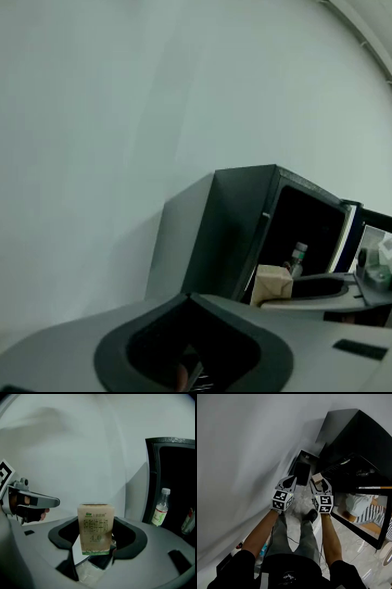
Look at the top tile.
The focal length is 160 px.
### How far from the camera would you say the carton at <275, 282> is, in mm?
Approx. 147 mm

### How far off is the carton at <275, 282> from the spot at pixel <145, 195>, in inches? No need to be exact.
Approx. 19 in

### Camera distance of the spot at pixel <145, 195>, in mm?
Approx. 546 mm

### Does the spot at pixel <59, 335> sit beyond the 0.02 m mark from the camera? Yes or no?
Yes

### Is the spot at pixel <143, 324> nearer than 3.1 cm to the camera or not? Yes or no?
No

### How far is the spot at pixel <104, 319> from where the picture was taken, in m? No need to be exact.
Approx. 0.06 m

